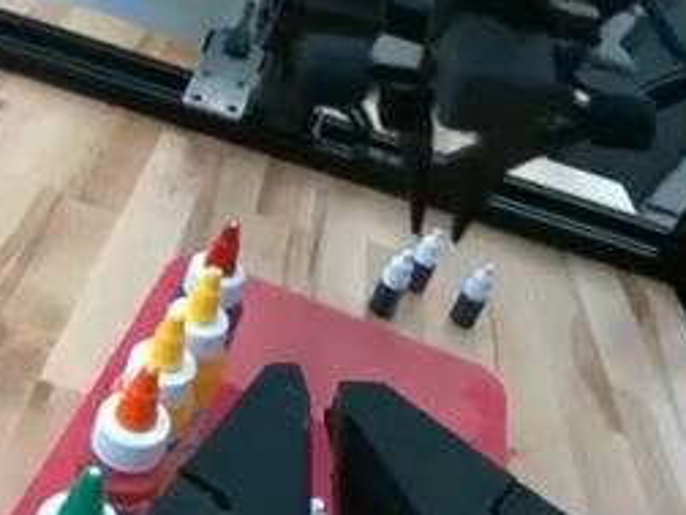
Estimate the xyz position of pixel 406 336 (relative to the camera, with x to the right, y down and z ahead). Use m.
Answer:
(0.040, 0.052, 0.588)

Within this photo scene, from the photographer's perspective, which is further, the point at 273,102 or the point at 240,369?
the point at 273,102

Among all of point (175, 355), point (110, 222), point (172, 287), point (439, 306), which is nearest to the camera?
point (175, 355)

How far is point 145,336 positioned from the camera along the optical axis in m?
0.49

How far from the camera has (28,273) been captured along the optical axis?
1.652 ft

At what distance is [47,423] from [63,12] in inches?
19.92

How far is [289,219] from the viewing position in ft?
2.17

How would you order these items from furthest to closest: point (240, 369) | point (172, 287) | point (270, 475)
point (172, 287), point (240, 369), point (270, 475)

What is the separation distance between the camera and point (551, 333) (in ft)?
2.14

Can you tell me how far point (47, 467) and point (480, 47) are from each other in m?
0.28

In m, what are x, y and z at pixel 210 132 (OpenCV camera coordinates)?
(-0.111, -0.103, 0.720)

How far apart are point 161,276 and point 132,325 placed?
62 millimetres

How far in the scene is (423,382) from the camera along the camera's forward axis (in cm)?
52.2

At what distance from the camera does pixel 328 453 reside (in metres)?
0.09

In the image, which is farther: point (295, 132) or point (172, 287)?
point (295, 132)

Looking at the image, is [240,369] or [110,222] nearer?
[240,369]

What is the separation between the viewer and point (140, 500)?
0.32 m

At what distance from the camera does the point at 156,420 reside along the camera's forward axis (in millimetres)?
311

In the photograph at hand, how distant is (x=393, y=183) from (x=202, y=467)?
673 mm

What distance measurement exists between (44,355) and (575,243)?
477 millimetres

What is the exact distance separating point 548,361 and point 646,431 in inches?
2.98

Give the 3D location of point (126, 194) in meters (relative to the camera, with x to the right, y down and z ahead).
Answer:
(-0.153, -0.044, 0.609)

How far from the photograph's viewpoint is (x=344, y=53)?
2.182 feet
